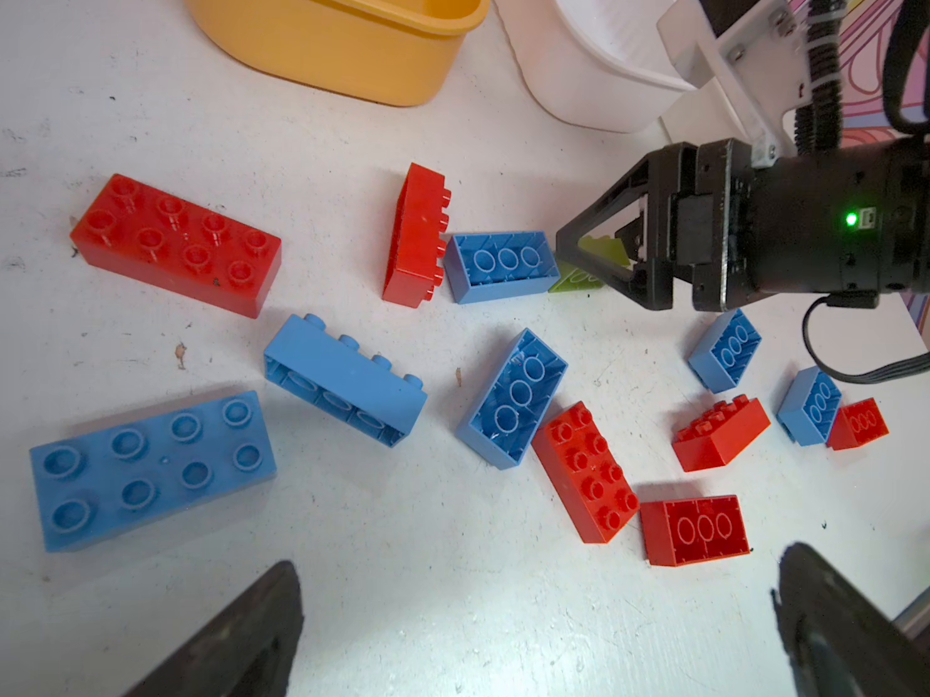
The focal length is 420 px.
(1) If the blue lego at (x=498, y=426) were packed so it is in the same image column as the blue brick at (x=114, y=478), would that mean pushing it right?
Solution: no
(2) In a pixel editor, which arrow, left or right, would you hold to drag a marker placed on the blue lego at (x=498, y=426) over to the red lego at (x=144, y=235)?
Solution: left
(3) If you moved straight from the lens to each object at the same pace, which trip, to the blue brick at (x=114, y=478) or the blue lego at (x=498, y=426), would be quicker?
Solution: the blue brick
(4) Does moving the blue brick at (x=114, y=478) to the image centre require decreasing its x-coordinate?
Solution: no
